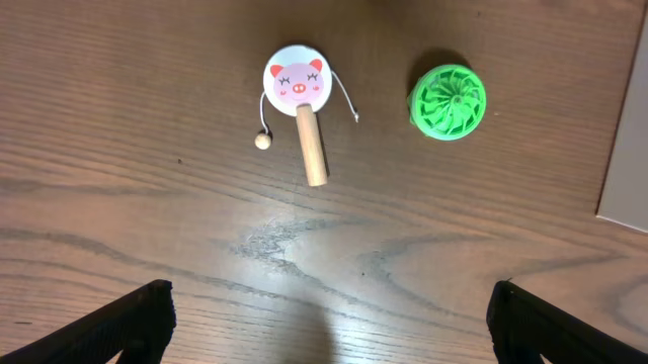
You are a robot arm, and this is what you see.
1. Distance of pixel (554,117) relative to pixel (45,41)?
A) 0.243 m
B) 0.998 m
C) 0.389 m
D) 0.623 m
C
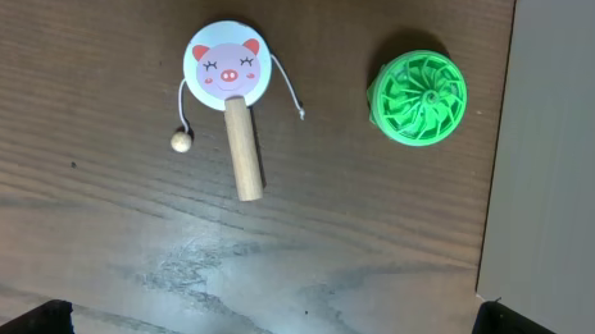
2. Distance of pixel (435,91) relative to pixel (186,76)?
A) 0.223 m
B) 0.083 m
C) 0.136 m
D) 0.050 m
C
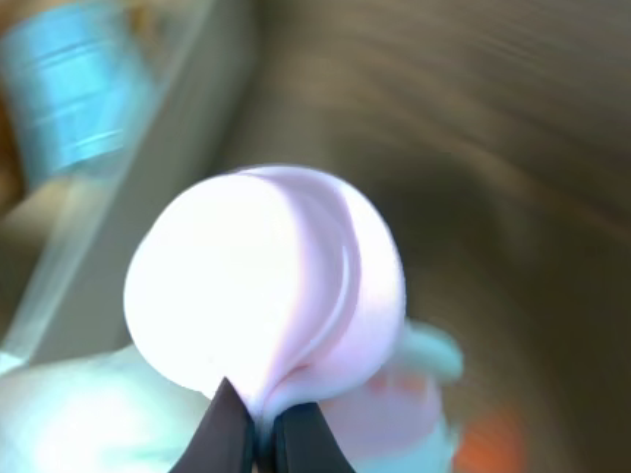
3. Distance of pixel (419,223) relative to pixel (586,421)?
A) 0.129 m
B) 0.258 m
A
